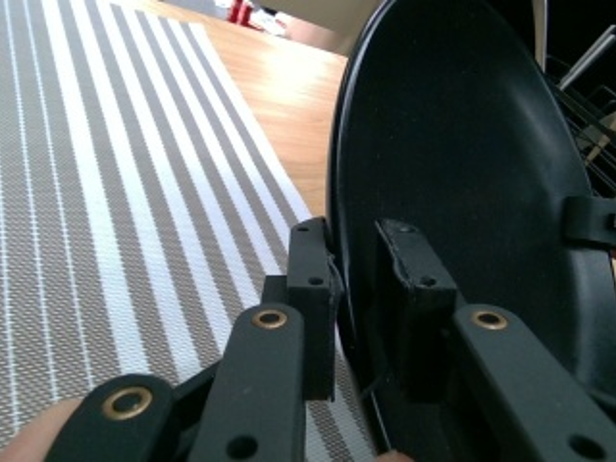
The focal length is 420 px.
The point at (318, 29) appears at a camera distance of 2164 mm.
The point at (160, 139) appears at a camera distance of 296 mm.
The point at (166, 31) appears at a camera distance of 413 mm.
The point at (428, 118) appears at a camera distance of 188 mm.
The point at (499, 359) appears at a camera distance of 60 mm.
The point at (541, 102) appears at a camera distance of 228 mm.
